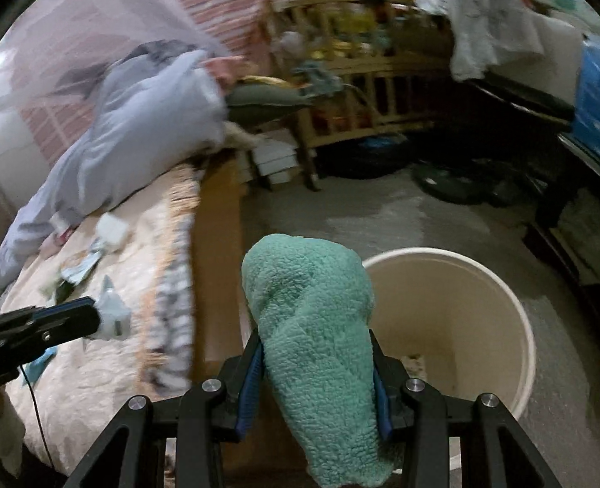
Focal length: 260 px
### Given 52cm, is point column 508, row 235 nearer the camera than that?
nope

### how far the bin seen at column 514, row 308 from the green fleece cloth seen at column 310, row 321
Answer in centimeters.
about 28.9cm

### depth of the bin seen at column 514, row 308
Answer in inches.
about 8.6in

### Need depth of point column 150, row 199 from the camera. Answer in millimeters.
about 392mm

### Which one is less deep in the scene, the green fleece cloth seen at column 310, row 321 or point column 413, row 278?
the green fleece cloth seen at column 310, row 321

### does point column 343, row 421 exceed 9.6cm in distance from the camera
nope

